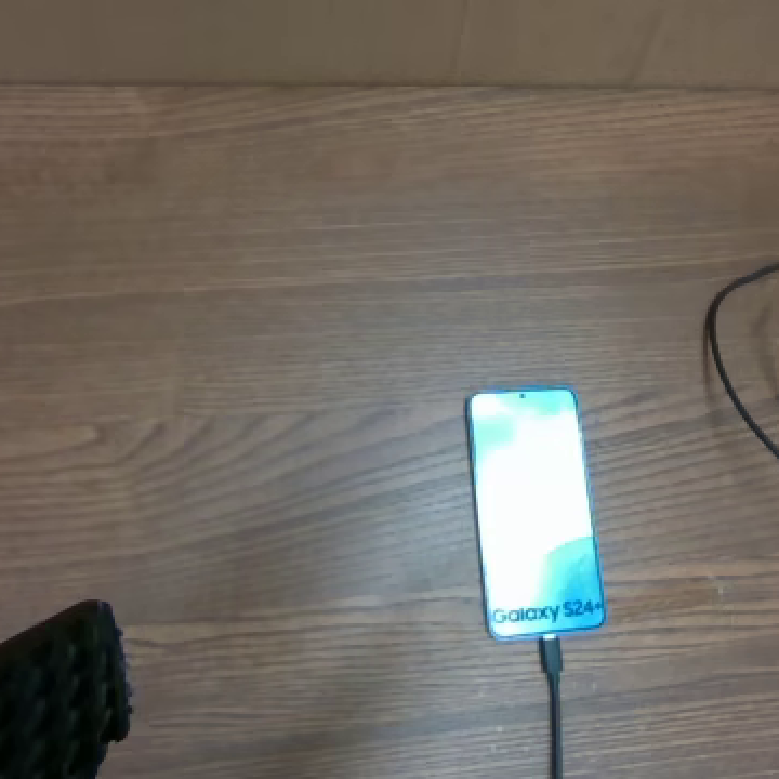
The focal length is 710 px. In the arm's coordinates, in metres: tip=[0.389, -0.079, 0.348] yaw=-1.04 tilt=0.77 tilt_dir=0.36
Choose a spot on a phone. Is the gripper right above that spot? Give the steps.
Phone: pixel (539, 555)
Going straight down, the gripper lands at: (364, 616)
Error right in the picture ≈ 0.108 m
Error up in the picture ≈ 0.038 m
Picture right, in the arm's axes = (cos(yaw), sin(yaw)) = (cos(-1.04), sin(-1.04)) = (0.506, -0.862)
Picture up, in the arm's axes = (-sin(yaw), cos(yaw)) = (0.862, 0.506)
Move = error right · picture right + error up · picture up = 0.108 · (0.506, -0.862) + 0.038 · (0.862, 0.506) = (0.087, -0.074) m
Target = tip + move = (0.389, -0.079) + (0.087, -0.074) = (0.476, -0.153) m
Distance to move = √(0.087² + (-0.074)²) = 0.114 m
Lined up (within 0.02 m)? 0.114 ≥ 0.02, so no
